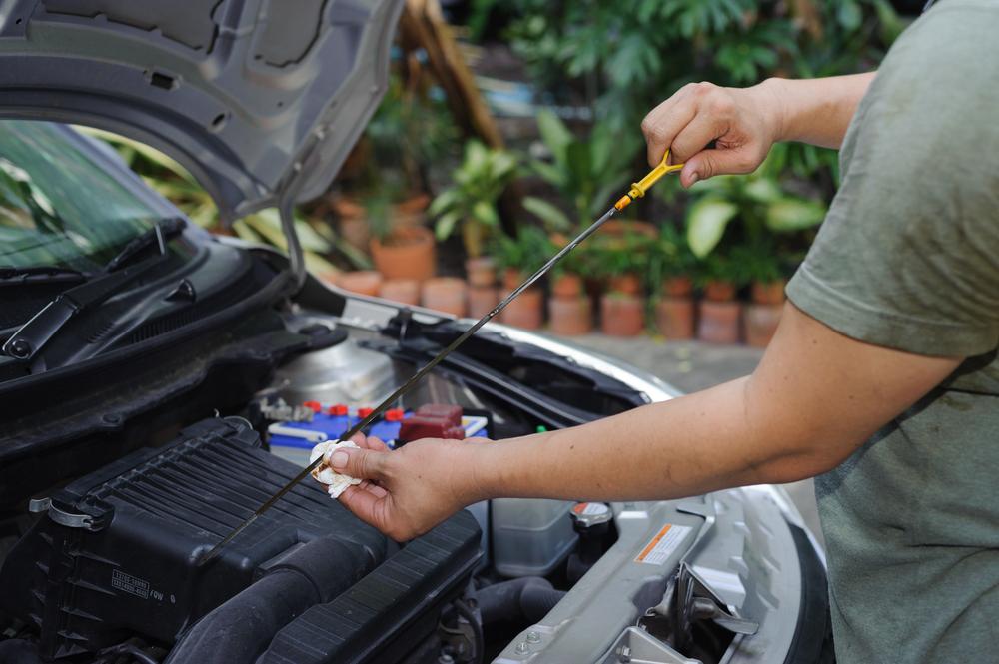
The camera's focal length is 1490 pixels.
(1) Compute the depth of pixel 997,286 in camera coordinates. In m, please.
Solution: 1.003 metres
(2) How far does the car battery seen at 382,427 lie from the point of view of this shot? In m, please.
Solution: 1.589 metres
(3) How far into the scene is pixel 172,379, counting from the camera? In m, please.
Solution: 1.518 metres
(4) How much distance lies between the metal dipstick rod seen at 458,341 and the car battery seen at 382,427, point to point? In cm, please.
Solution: 36.5 centimetres
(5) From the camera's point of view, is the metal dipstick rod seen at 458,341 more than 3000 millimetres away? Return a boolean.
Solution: false
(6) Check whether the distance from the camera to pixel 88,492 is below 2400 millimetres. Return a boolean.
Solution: true
